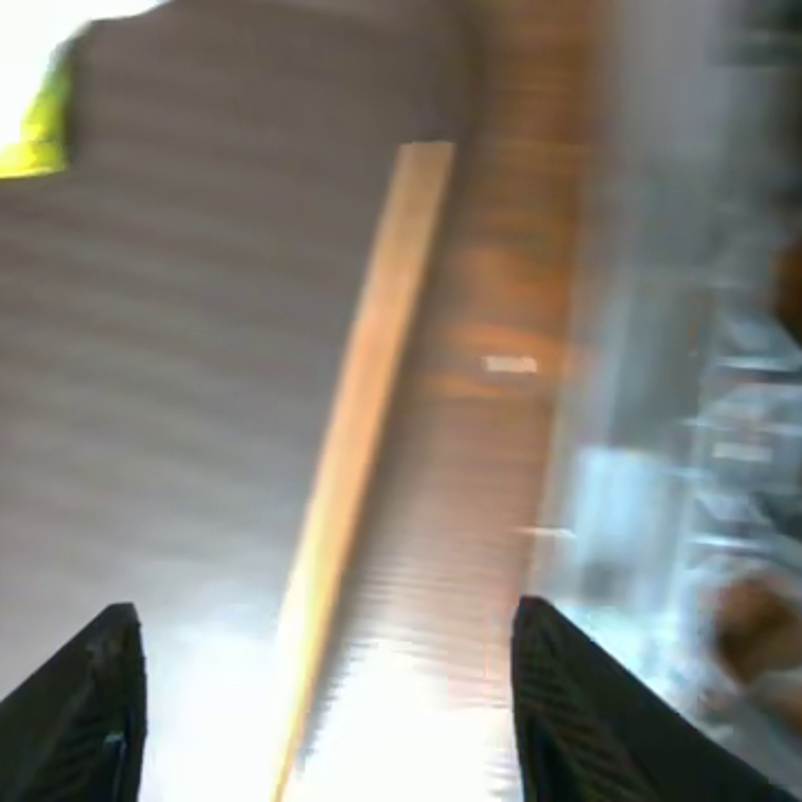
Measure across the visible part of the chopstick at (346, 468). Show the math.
Real size ≈ 2.0 cm
Endpoints: (319, 461), (373, 475)
Size in pixels = √((373 − 319)² + (475 − 461)²) = 56 px
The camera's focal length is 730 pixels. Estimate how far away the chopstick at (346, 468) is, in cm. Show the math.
Depth = focal length × real size ÷ size in pixels = 730 × 2.0 ÷ 56 = 26.1 cm
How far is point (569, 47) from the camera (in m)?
0.241
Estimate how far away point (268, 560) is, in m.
0.259
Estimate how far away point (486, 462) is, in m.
0.249
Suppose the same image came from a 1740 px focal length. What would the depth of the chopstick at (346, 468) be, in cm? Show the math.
Depth = focal length × real size ÷ size in pixels = 1740 × 2.0 ÷ 56 = 62.1 cm
